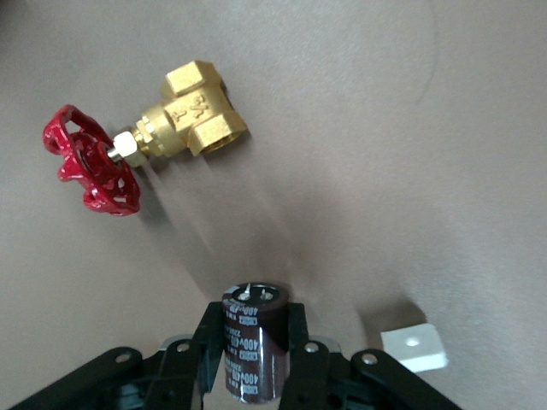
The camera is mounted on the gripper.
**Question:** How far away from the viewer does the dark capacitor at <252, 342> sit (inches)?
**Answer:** ~5.5 inches

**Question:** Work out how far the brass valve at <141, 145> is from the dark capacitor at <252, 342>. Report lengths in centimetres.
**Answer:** ~9.7 centimetres

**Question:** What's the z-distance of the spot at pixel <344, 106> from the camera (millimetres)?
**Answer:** ~151 millimetres

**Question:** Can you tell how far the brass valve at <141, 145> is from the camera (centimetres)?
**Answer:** ~14.3 centimetres

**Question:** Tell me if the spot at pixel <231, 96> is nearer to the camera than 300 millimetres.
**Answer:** yes

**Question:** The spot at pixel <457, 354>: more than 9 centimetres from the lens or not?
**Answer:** yes

